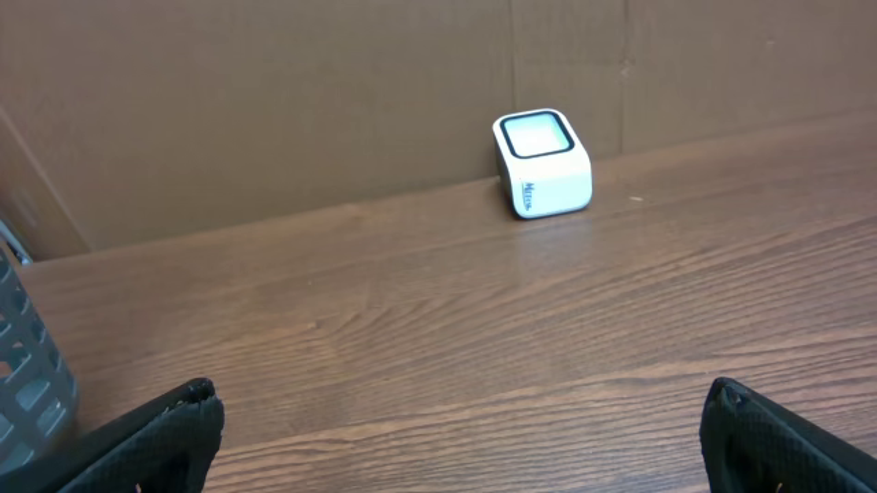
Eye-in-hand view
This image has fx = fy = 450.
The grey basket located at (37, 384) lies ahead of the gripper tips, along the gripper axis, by 0.13 metres.
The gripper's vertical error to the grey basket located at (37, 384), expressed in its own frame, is 0.12 metres down.
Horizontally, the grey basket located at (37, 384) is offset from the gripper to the left.
